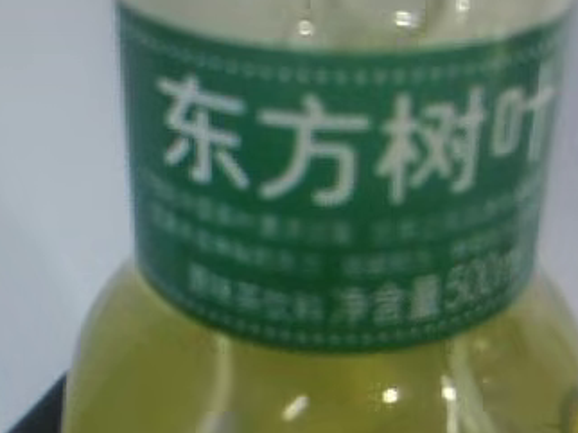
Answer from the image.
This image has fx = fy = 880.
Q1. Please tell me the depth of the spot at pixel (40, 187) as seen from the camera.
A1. 20.8 cm

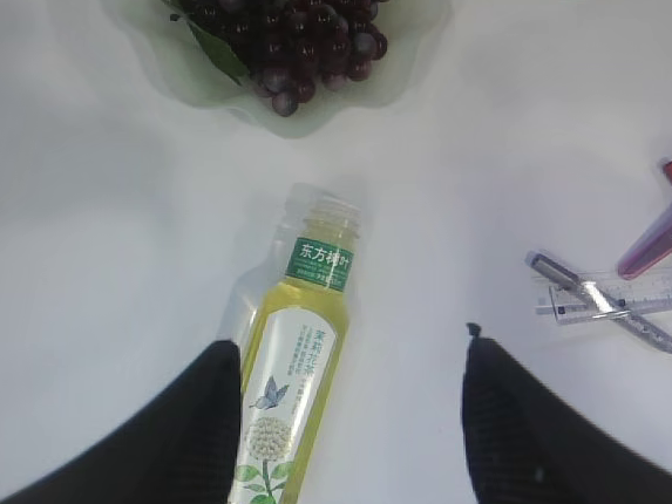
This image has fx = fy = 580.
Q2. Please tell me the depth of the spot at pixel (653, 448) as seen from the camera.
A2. 43.2 cm

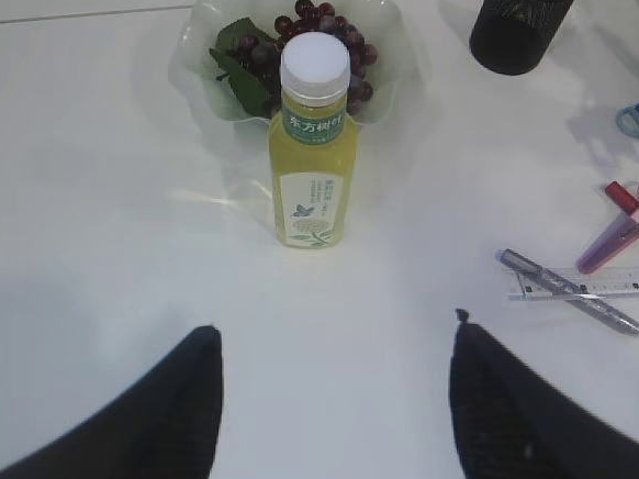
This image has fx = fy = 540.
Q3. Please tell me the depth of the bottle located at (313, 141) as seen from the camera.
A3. 33.9 cm

